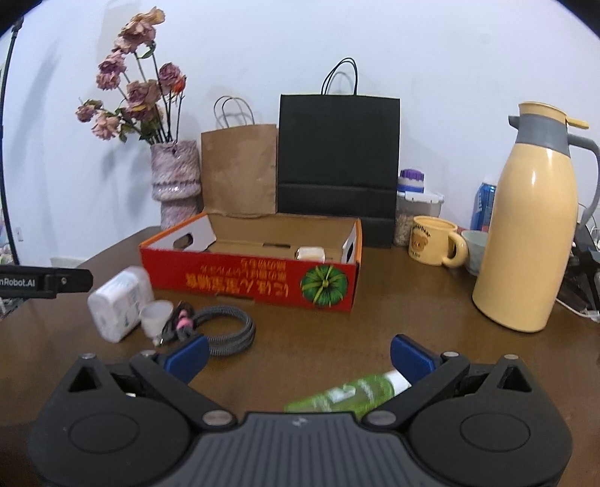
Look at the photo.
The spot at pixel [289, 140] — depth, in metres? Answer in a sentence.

The range from the camera to the spot at pixel [289, 140] is 0.536 metres.

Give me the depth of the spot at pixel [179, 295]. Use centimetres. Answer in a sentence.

The estimated depth of the spot at pixel [179, 295] from the camera is 38.8 centimetres.

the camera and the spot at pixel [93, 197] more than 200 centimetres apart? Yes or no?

no

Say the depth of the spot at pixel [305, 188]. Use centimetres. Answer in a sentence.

From where the picture was taken, the spot at pixel [305, 188] is about 57.0 centimetres away.

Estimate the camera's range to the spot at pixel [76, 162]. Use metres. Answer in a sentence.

The spot at pixel [76, 162] is at a depth of 0.738 metres.

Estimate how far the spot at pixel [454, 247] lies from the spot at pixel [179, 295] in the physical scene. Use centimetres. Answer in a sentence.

The 3D distance between the spot at pixel [179, 295] and the spot at pixel [454, 247] comes to 50.1 centimetres.

